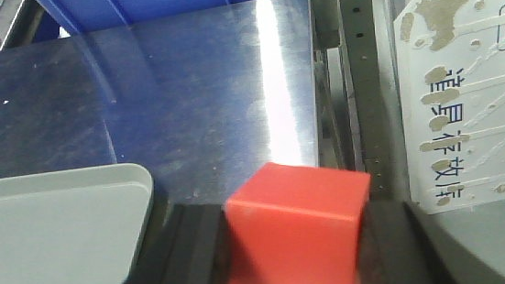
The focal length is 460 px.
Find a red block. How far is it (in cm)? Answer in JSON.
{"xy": [298, 246], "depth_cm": 11.2}
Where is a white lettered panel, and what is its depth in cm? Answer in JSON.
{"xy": [486, 81], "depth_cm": 88.0}
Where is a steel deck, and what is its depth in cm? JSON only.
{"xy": [184, 81], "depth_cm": 46.0}
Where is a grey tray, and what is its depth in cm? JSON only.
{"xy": [64, 227], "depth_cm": 36.5}
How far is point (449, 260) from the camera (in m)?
0.085
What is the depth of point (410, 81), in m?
0.865
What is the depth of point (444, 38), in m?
0.806
